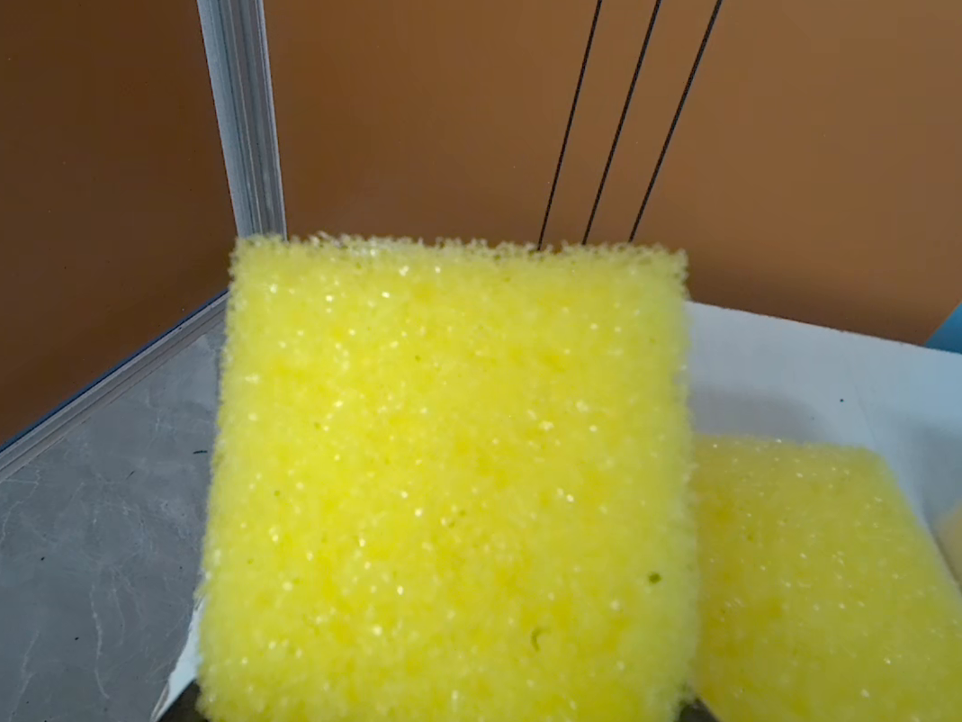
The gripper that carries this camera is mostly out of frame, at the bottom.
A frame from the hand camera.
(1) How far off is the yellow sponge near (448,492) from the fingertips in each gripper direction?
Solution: 1 millimeter to the left, then 38 millimeters up, then 2 millimeters forward
